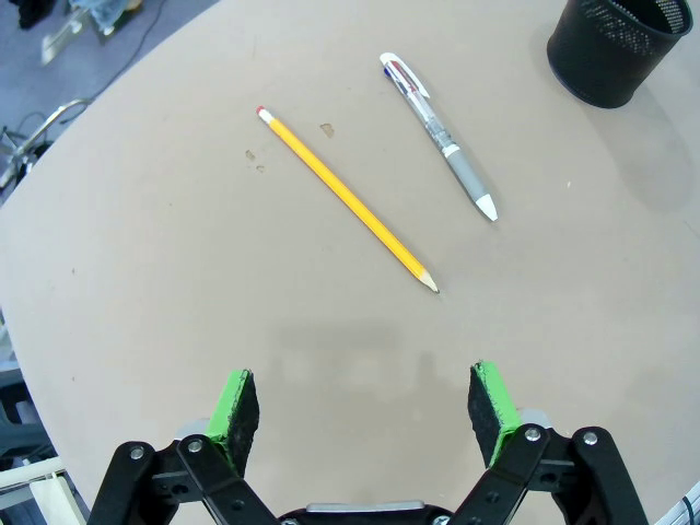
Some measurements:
i need the depth for the spot at 234,351
[A] 21.7 inches
[B] 31.8 inches
[C] 10.1 inches
[D] 14.8 inches
=> [C]
What's the length of the vector from the spot at 234,351 to the spot at 651,370?
[A] 6.6 inches
[B] 3.8 inches
[C] 11.5 inches
=> [C]
Range to the spot at 411,101?
[A] 18.6 inches
[B] 5.4 inches
[C] 10.0 inches
=> [C]
Depth reading at the spot at 548,358?
[A] 4.1 inches
[B] 8.9 inches
[C] 19.6 inches
=> [B]
Does the gap between the lens and the spot at 413,401 exceed 20 inches?
[A] Yes
[B] No
=> [B]
